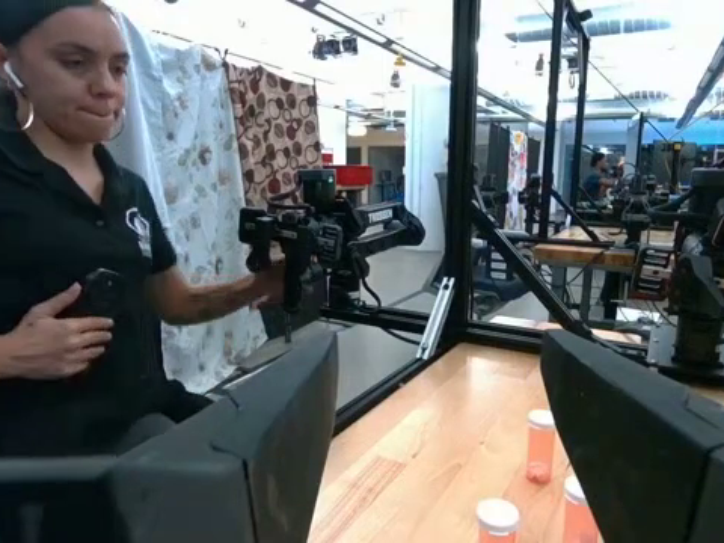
The picture puts the person seen at (44, 240) at a depth of 0.616 meters.
Straight-line distance, the person seen at (44, 240) to the spot at (397, 163): 4.349 meters.
By my estimate, the spot at (427, 177) is 4.569 meters from the camera.
A straight line from the spot at (64, 267) to the spot at (202, 88) would be 2.103 meters long.
Ranking the spot at (477, 418) and the spot at (202, 88) by depth, the farther comes out as the spot at (202, 88).
The spot at (589, 403) has a depth from the camera of 0.084 meters.
In this image, the depth of the spot at (397, 163) is roughly 4.777 meters.
